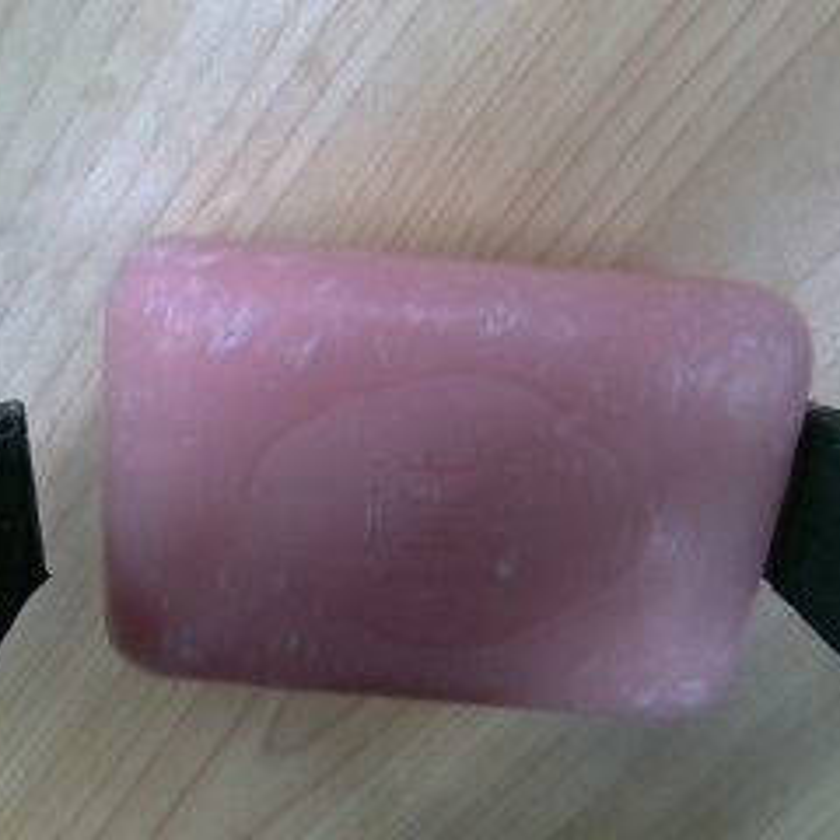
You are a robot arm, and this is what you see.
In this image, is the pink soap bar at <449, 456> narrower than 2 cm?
No.
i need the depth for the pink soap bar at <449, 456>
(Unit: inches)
3 in.
